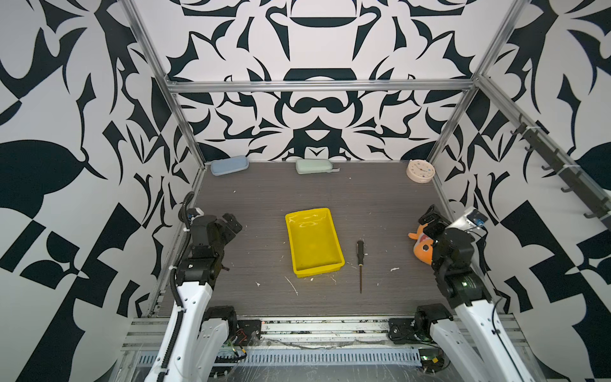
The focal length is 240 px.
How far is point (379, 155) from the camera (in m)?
1.26
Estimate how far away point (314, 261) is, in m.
0.90
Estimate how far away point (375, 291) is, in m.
0.84
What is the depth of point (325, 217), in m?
0.98
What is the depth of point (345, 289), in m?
0.84
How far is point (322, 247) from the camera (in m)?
0.93
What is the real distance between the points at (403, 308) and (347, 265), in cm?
22.3
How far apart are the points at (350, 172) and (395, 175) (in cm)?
22.0
